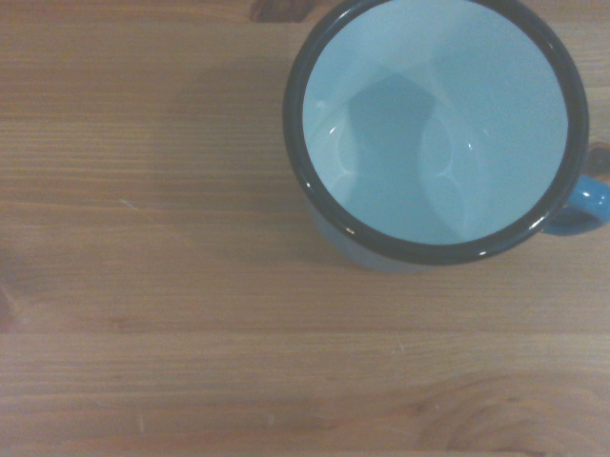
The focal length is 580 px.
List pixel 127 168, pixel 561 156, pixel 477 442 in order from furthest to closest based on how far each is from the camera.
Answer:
1. pixel 127 168
2. pixel 477 442
3. pixel 561 156

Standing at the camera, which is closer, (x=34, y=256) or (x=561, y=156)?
(x=561, y=156)

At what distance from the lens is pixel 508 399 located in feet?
0.766

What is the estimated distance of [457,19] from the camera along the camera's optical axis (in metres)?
0.189

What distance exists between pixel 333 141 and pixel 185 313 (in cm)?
9.6

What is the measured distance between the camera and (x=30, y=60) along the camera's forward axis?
25.9cm

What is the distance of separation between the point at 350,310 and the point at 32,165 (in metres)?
0.150

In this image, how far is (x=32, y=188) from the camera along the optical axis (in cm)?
25.0

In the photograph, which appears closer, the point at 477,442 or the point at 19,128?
the point at 477,442

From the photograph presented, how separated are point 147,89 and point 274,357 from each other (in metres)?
0.130

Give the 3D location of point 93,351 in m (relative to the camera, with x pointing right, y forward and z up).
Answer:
(-0.086, 0.239, -0.048)

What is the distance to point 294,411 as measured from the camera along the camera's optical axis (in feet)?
0.767

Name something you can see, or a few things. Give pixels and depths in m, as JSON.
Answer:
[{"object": "mug", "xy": [438, 125], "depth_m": 0.240}]

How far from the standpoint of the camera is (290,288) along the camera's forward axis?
242 mm

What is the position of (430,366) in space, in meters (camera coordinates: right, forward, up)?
(0.052, 0.236, -0.053)

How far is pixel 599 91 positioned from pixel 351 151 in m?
0.113

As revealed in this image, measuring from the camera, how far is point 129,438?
23.3 cm

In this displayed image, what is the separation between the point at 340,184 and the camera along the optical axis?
0.244 meters
